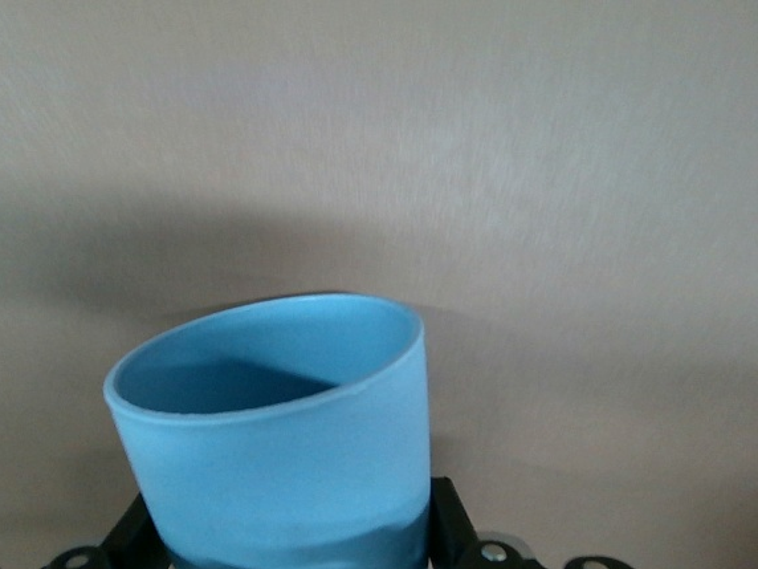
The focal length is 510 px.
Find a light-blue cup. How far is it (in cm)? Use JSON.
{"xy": [270, 418], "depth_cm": 9.9}
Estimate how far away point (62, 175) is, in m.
0.163
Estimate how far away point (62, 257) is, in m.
0.168
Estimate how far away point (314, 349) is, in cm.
16.6
